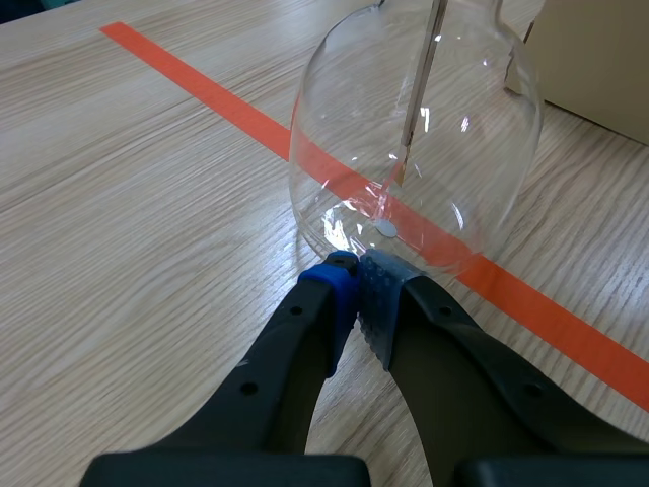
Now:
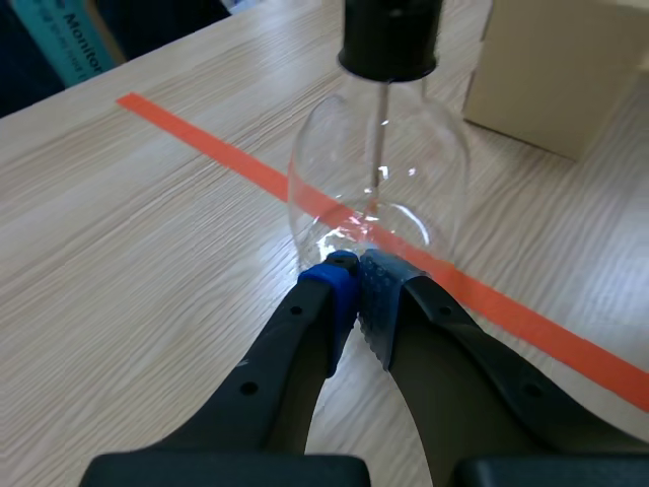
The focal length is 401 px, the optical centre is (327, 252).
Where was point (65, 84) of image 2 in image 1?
[45, 6]
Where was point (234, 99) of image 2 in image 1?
[239, 40]
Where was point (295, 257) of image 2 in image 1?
[293, 229]
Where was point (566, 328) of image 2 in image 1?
[635, 352]
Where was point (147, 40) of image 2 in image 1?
out of view
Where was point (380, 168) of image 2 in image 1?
[424, 111]
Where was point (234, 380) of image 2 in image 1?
on the gripper
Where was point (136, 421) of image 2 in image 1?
[62, 425]
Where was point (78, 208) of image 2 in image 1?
[34, 146]
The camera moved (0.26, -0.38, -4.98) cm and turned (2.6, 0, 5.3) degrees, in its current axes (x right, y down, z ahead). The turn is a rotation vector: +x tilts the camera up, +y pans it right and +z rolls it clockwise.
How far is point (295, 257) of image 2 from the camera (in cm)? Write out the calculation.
Same point in image 1: (293, 229)
Lens distortion: small
With the camera's turn undone = (293, 229) rotated by (-2.6, 0, -5.3) degrees = (292, 250)
Shift in y = 250 - 257 = -7 px, too small to triangulate
Depth by eye: about 24.4 cm
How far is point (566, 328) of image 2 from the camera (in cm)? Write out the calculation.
Same point in image 1: (635, 352)
Lens distortion: small
With the camera's turn undone = (635, 352) rotated by (-2.6, 0, -5.3) degrees = (647, 342)
Shift in x = 647 - 566 = 81 px
Pixels from centre = 647 - 327 = 320 px
Depth = (focal length * move right - pixels from centre * move ahead) / shift = (401 * 0.26 - 320 * (-4.98)) / 81 = (104.26 - (-1593.6)) / 81 = 1697.86 / 81 = 21.0 cm
